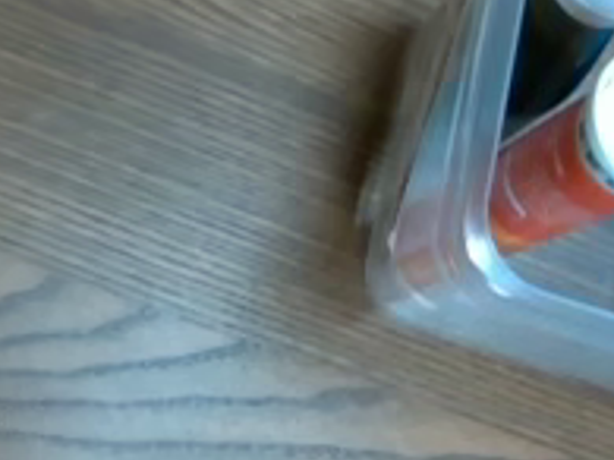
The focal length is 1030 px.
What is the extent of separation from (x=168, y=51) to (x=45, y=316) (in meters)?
0.097

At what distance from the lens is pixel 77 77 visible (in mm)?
329

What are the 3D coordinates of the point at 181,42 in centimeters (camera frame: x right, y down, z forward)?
(-4.3, -6.3, 34.2)

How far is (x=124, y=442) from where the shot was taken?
0.309 m

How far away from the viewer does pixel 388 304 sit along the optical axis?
1.088 ft

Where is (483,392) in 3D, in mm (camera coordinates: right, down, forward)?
(58, 54, 348)

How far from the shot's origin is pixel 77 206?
32.0 centimetres

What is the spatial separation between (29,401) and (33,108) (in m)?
0.093

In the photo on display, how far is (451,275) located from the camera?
268 mm

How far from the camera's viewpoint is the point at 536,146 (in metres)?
0.253

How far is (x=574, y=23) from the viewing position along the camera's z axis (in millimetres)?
272

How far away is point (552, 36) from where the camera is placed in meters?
0.279

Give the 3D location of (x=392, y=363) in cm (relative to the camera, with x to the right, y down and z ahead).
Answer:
(2.7, 4.4, 34.0)

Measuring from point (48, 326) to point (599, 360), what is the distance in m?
0.161

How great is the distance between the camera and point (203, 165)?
0.335 metres
